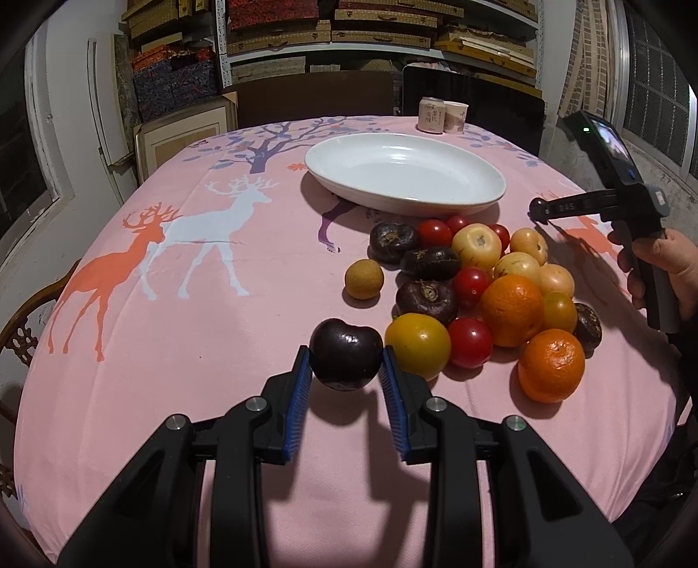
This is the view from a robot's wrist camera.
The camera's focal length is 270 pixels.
Is the lone small yellow fruit seen at x=364, y=278 too wide to fit between the fingers when they open to 10 millimetres? True or false? Answer: True.
Against the plate seen at x=406, y=175, is the lone small yellow fruit seen at x=364, y=278 nearer to or farther from the camera? Reply closer or farther. Answer: closer
Which direction on screen, down or up, brings the lone small yellow fruit seen at x=364, y=278 to the plate seen at x=406, y=175? Answer: up
To be at the lone small yellow fruit seen at x=364, y=278, must the dark plum go farther from the camera or closer to it? Answer: farther
